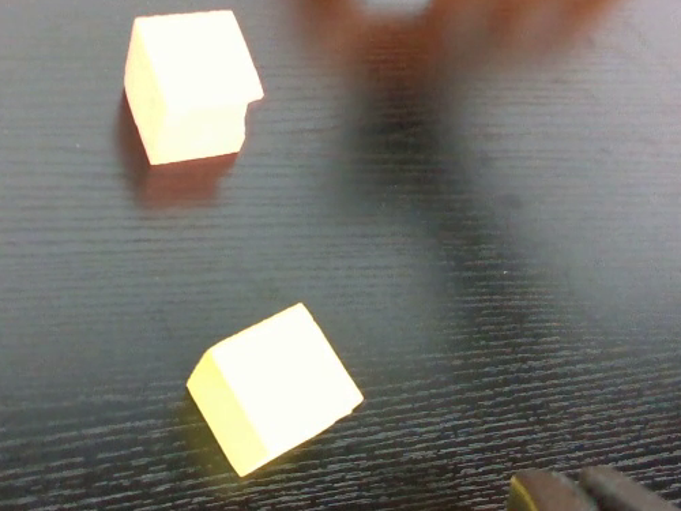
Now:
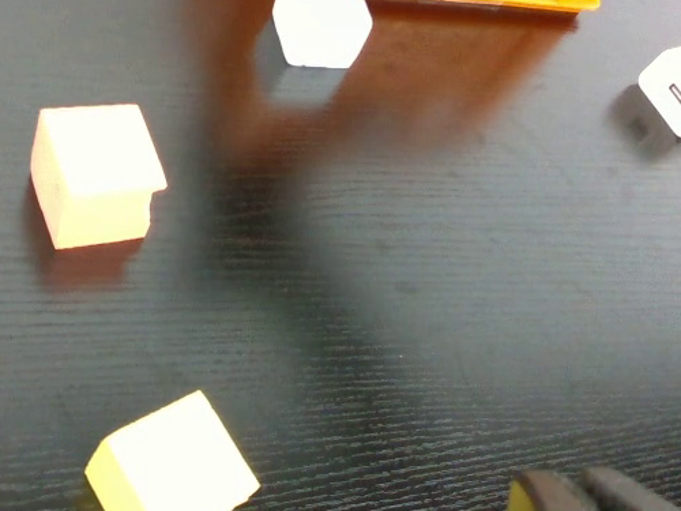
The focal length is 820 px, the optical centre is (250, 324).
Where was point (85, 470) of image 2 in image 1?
[186, 383]
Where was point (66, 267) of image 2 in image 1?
[161, 183]
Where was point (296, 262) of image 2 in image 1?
[394, 175]
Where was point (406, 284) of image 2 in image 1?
[511, 197]
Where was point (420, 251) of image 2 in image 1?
[525, 162]
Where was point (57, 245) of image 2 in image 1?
[153, 161]
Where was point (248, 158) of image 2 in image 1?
[343, 68]
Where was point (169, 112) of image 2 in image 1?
[261, 21]
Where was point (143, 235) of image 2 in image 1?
[238, 149]
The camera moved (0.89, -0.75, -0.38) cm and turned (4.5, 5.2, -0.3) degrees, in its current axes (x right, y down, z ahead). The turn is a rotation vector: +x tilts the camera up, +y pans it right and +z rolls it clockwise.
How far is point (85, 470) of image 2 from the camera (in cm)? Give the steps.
Match in image 1: (186, 383)
Lens distortion: small
Corrected for the turn = (186, 383) rotated by (-4.5, -5.2, 0.3) degrees = (109, 449)
Shift in x = 109 - 85 = 24 px
Pixels from centre = 109 - 250 = -141 px
Depth = (focal length * move right - pixels from centre * move ahead) / shift = (820 * 0.89 - (-141) * (-0.38)) / 24 = (729.8 - 53.58) / 24 = 676.22 / 24 = 28.2 cm
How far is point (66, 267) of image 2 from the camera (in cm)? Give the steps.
Match in image 1: (161, 183)
Lens distortion: small
Corrected for the turn = (161, 183) rotated by (-4.5, -5.2, 0.3) degrees = (87, 246)
Shift in x = 87 - 66 = 21 px
Pixels from centre = 87 - 250 = -163 px
Depth = (focal length * move right - pixels from centre * move ahead) / shift = (820 * 0.89 - (-163) * (-0.38)) / 21 = (729.8 - 61.94) / 21 = 667.86 / 21 = 31.8 cm
